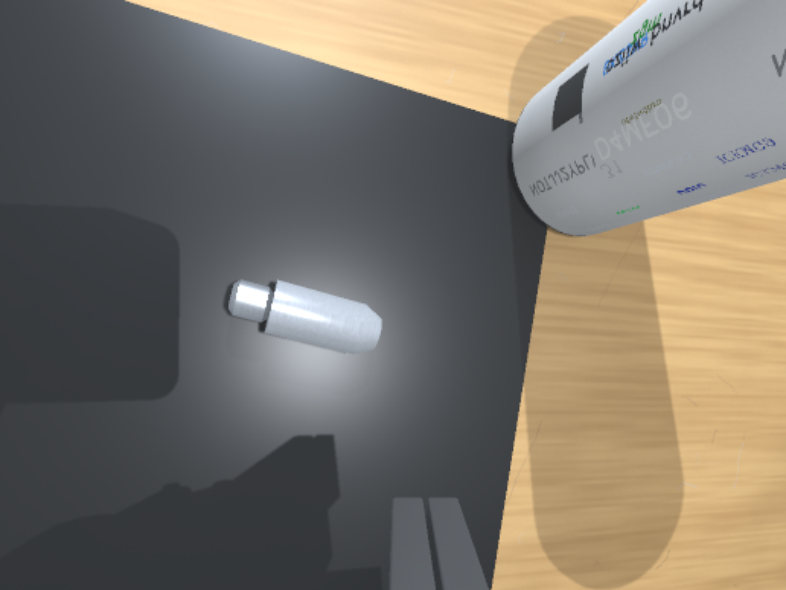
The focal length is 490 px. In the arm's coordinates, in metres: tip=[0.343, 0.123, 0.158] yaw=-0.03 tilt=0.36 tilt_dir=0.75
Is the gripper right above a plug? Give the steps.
Plug: at (308, 316)
Going straight down, the gripper lands at: (346, 451)
Error right in the picture ~ -0.017 m
Error up in the picture ~ 0.053 m
Picture right, in the arm's axes = (cos(yaw), sin(yaw)) = (cos(-0.03), sin(-0.03)) = (1.000, -0.030)
Picture up, in the arm's axes = (-sin(yaw), cos(yaw)) = (0.030, 1.000)
Move = error right * picture right + error up * picture up = -0.017 * (1.000, -0.030) + 0.053 * (0.030, 1.000) = (-0.015, 0.054) m
Target = tip + move = (0.343, 0.123) + (-0.015, 0.054) = (0.328, 0.177) m
Length of the move = sqrt((-0.015)**2 + 0.054**2) = 0.056 m
Lined up (within 0.02 m)? 0.056 >= 0.02, so no
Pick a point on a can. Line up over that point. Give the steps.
Can: at (696, 109)
Going straight down, the gripper lands at: (346, 451)
Error right in the picture ~ 0.076 m
Error up in the picture ~ 0.105 m
Picture right, in the arm's axes = (cos(yaw), sin(yaw)) = (cos(-0.03), sin(-0.03)) = (1.000, -0.030)
Picture up, in the arm's axes = (-sin(yaw), cos(yaw)) = (0.030, 1.000)
Move = error right * picture right + error up * picture up = 0.076 * (1.000, -0.030) + 0.105 * (0.030, 1.000) = (0.079, 0.103) m
Target = tip + move = (0.343, 0.123) + (0.079, 0.103) = (0.422, 0.226) m
Length of the move = sqrt(0.079**2 + 0.103**2) = 0.130 m
Lined up before moving (within 0.02 m)? 0.130 >= 0.02, so no
